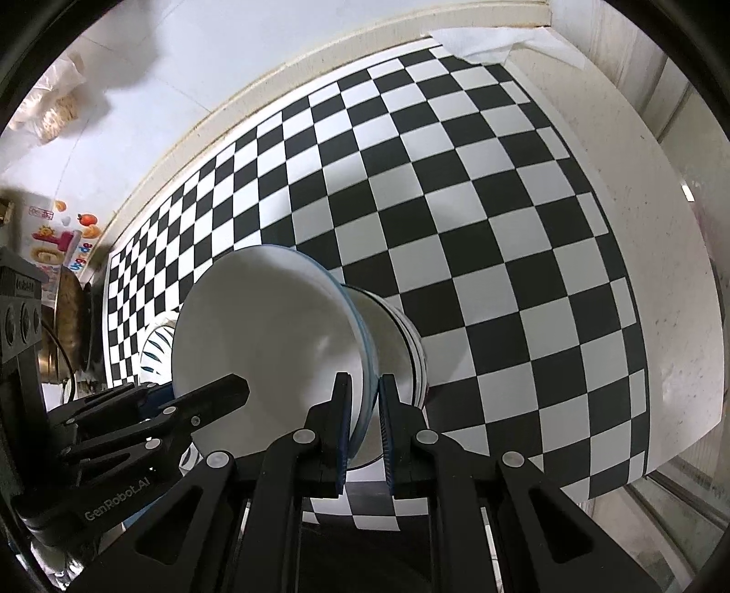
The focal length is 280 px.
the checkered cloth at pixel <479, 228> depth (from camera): 21.5 centimetres
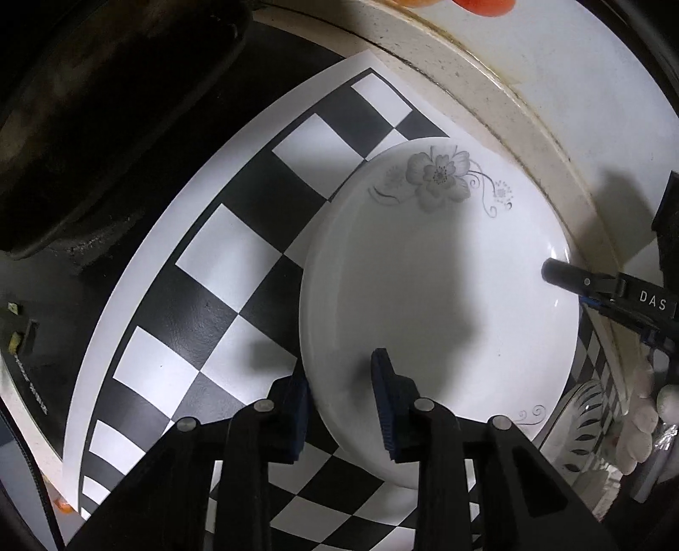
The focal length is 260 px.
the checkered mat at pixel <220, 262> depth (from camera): 12.3 centimetres
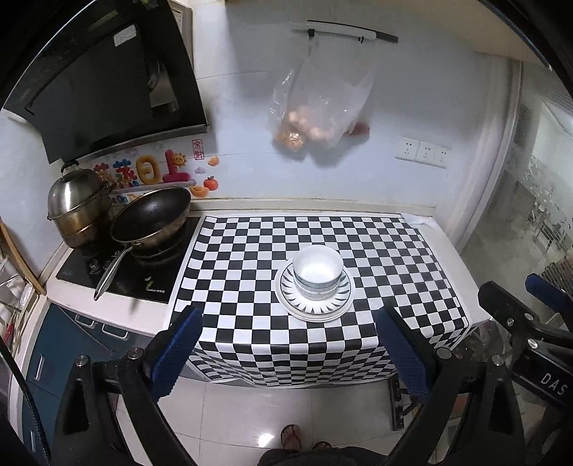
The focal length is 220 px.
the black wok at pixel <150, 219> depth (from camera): 80.9 centimetres
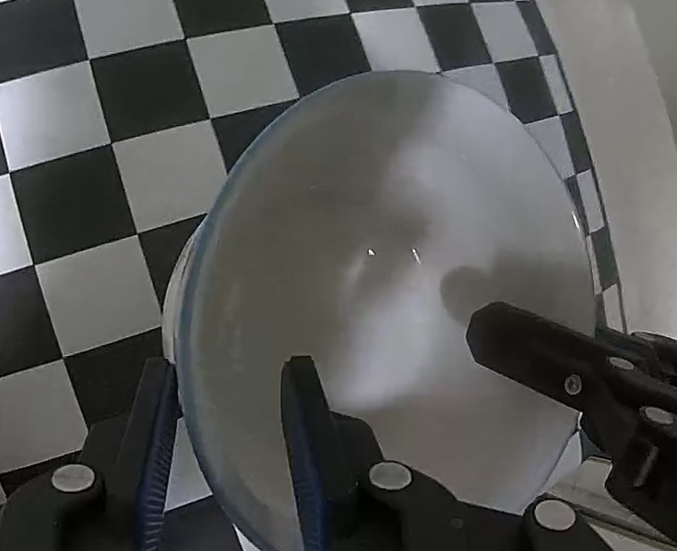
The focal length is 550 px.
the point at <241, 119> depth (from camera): 23.7 centimetres
